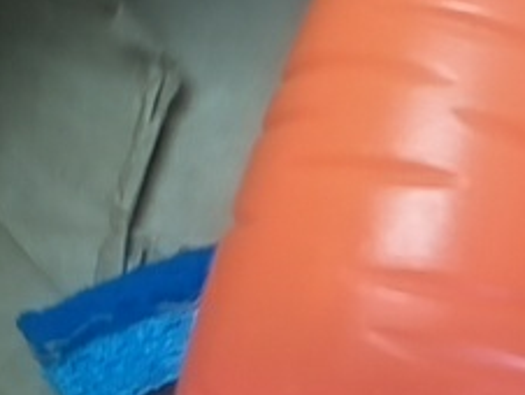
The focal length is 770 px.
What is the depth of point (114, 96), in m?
0.172
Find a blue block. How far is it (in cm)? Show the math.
Position in the image: (117, 342)
Edges: (113, 280), (158, 392)
Span in pixels = sqrt((158 - 113)**2 + (392 - 280)**2) = 121 px
Actual span ~ 2.3 cm
Depth = focal length * actual span / span in pixels = 770 * 2.3 / 121 = 14.6 cm
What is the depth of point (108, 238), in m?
0.171
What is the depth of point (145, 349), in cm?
14.0
